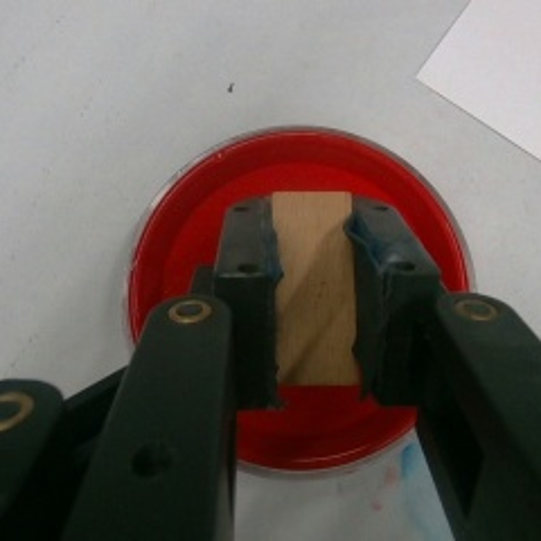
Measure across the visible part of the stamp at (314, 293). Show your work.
Real size ≈ 4.0 cm
Edge pixels: (312, 191), (317, 385)
Size in the image = √((317 - 312)² + (385 - 191)²) = 194 px
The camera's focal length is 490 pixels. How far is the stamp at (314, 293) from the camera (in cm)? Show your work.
Distance = focal length × real size / size in the image = 490 × 4.0 / 194 = 10.1 cm
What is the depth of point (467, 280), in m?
0.111
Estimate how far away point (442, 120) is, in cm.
13.0
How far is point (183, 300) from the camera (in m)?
0.080
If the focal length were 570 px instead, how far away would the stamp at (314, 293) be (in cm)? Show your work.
Distance = focal length × real size / size in the image = 570 × 4.0 / 194 = 11.8 cm
